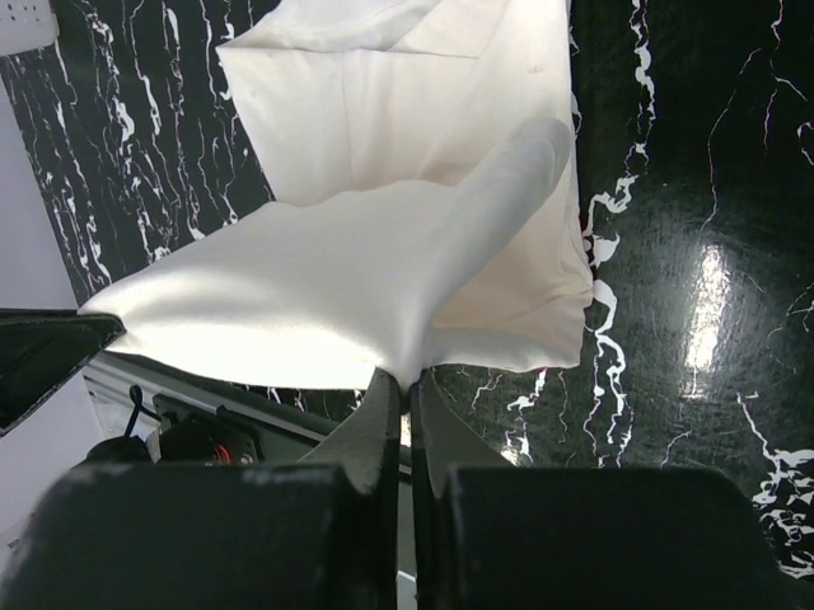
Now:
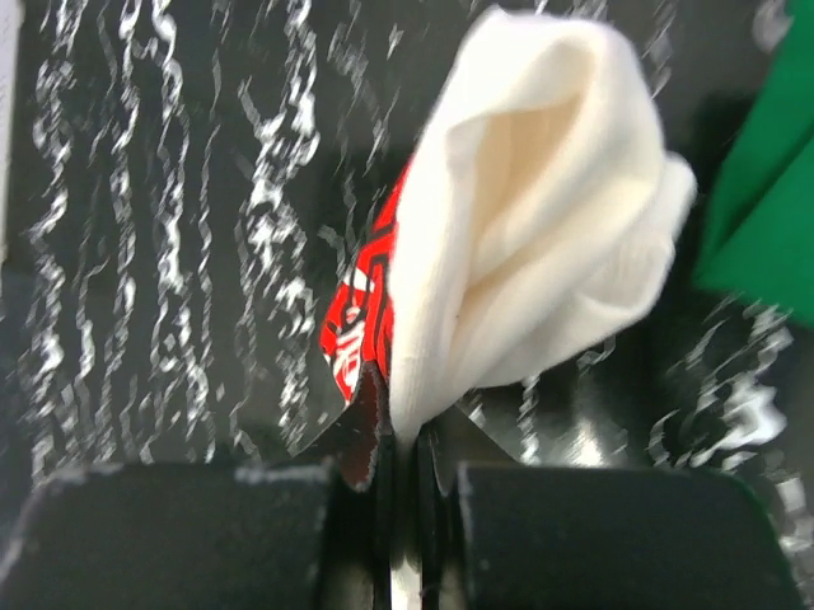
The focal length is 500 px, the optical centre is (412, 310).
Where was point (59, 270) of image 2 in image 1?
[106, 21]
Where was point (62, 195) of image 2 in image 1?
out of view
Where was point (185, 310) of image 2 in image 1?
[229, 21]
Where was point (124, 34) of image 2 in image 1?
out of view
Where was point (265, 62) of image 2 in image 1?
out of view
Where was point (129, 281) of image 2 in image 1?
[170, 7]
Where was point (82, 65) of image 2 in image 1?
out of view
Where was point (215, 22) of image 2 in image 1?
out of view
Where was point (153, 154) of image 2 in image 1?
out of view
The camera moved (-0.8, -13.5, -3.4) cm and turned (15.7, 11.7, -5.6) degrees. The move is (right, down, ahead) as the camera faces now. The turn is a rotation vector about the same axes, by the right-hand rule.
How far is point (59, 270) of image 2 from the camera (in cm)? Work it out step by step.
Same point in image 1: (106, 21)
Lens distortion: small
Corrected for the turn = (106, 21) rotated by (-15.7, -11.7, 5.6) degrees = (22, 122)
Disparity in y = 122 - 270 = -148 px
Pixels from centre = 122 - 310 = -188 px
Depth = (focal length · move down - pixels from centre · move ahead) / disparity = (500 · (-13.5) - (-188) · (-3.4)) / (-148) = (-6750 - 639.2) / (-148) = -7389.2 / (-148) = 49.9 cm
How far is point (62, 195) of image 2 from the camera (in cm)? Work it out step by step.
Same point in image 1: out of view, so can't triangulate
Depth by eye ≈ 48.1 cm
